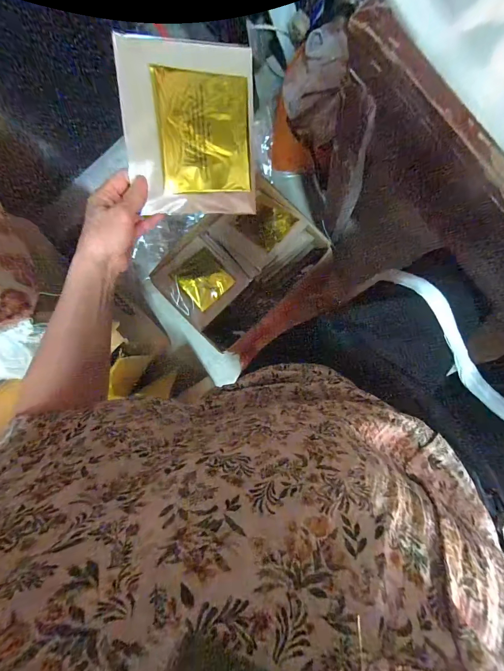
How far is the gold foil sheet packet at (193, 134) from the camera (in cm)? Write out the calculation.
Opposite edges: (184, 40), (184, 214)
Physical size ≈ 22.5 cm
Size in pixels = 214 - 40 = 174 px
Focal length ≈ 310 px
Depth = focal length · physical size / size in pixels = 310 · 22.5 / 174 = 40.1 cm
